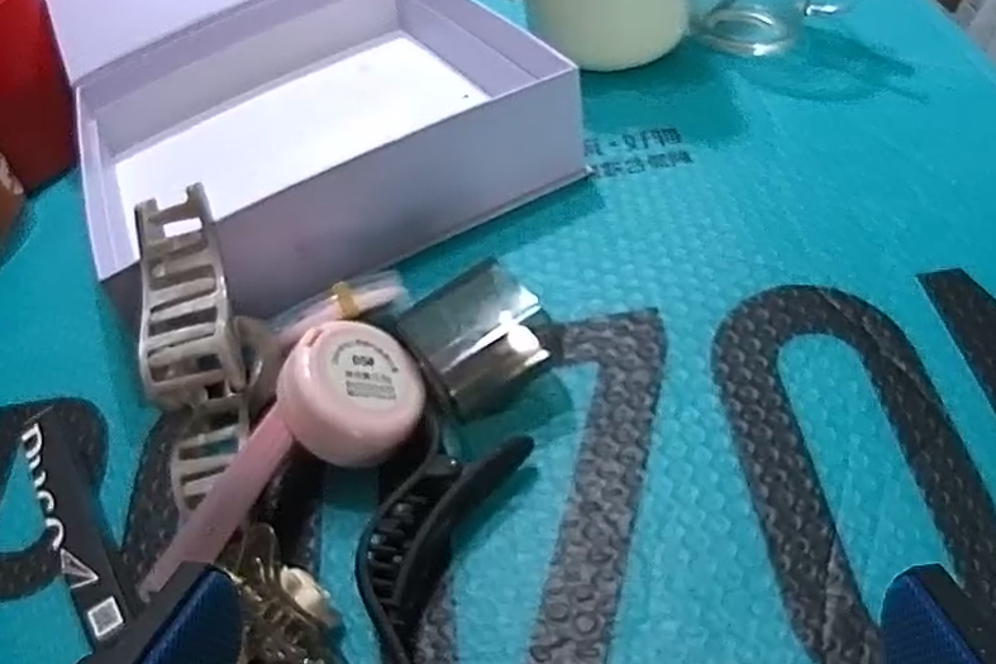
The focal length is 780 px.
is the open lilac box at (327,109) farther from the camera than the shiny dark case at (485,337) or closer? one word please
Farther.

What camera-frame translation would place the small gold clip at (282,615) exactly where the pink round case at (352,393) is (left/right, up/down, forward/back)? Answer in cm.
Right by 1.2 cm; up by 6.1 cm; forward by 4.2 cm.

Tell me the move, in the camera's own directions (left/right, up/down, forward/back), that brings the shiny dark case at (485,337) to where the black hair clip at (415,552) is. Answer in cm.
Left by 1.8 cm; down by 6.3 cm; back by 3.7 cm.

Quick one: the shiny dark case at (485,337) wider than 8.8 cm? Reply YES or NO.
NO.

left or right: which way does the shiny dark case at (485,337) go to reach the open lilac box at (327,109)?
Left.

